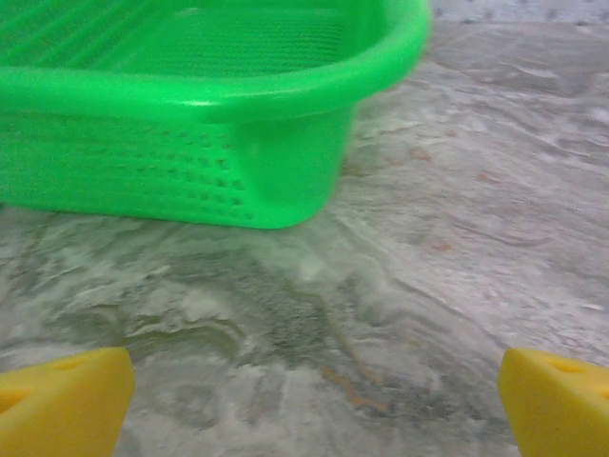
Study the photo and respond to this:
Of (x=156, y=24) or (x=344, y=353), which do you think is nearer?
(x=344, y=353)

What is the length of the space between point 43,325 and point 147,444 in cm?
7.7

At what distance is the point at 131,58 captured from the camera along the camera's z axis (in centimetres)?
33.0

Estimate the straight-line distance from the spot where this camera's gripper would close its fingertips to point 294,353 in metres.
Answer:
0.060

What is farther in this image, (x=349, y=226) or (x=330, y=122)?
(x=349, y=226)

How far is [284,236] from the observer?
0.192 metres

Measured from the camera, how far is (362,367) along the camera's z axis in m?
0.146

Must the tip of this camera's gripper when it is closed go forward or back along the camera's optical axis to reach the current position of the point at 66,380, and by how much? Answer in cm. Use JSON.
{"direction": "back", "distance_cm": 2.0}

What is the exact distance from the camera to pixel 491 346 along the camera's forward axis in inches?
5.88

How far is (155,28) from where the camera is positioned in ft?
1.196

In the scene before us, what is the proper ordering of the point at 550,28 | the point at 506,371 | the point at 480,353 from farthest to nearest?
the point at 550,28 → the point at 480,353 → the point at 506,371

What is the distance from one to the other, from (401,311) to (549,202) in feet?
0.367

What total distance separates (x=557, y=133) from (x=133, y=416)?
28.4 centimetres

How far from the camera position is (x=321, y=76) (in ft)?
0.329

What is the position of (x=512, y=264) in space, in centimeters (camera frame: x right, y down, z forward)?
(9.6, 1.7, 17.5)

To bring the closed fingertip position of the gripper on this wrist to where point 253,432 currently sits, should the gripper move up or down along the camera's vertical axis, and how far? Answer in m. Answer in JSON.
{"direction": "down", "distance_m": 0.037}

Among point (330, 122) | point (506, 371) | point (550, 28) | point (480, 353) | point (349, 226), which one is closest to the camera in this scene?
point (506, 371)

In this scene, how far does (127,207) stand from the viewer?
18.3cm

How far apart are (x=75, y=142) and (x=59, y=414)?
0.328 ft

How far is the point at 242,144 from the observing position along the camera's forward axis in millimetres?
126

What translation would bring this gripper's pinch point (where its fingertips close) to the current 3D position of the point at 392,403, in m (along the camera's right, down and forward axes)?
(0.029, 0.029, 0.043)

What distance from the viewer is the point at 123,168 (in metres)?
0.147

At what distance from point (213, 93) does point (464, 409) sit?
0.135 metres

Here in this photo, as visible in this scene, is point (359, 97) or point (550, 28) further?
point (550, 28)

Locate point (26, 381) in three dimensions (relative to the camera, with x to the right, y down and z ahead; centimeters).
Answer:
(-5.6, 3.0, 7.3)

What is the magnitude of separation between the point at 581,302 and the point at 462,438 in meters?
0.084

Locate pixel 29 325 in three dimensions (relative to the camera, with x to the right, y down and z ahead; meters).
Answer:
(-0.124, 0.043, 0.164)
